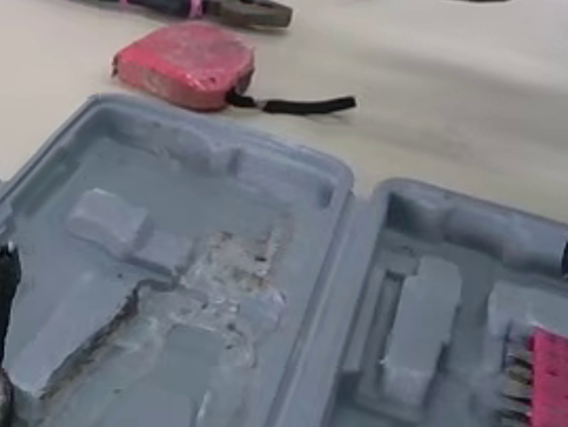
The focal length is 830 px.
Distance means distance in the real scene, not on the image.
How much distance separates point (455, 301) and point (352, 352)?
0.05 m

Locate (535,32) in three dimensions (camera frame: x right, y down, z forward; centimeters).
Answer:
(16.1, -11.6, 53.9)

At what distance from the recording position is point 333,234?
0.31m

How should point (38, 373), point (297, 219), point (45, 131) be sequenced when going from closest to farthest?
1. point (38, 373)
2. point (297, 219)
3. point (45, 131)

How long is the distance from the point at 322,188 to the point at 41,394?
0.15m

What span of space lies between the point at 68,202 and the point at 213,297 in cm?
7.3

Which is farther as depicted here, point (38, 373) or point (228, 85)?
point (228, 85)

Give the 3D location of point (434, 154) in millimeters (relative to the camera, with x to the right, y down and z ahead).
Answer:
(72, -28, 403)

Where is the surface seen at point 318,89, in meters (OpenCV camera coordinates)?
(0.017, -0.065, 0.437)

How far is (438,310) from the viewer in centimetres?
28.7

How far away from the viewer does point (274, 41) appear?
1.546 ft

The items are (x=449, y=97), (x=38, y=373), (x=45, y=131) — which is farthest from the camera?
(x=449, y=97)

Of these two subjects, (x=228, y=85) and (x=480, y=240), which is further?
(x=228, y=85)

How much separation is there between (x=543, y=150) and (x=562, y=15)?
0.19m

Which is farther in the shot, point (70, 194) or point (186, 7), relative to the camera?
point (186, 7)

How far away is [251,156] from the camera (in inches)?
13.59

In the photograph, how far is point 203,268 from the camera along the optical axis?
296 millimetres

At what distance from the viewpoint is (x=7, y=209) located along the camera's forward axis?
0.29 m

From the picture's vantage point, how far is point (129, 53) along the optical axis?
401 millimetres

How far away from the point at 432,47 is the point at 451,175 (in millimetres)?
135

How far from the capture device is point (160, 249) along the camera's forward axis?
0.29 metres

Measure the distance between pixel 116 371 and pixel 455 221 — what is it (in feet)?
0.49

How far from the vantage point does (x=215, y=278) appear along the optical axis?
11.58 inches
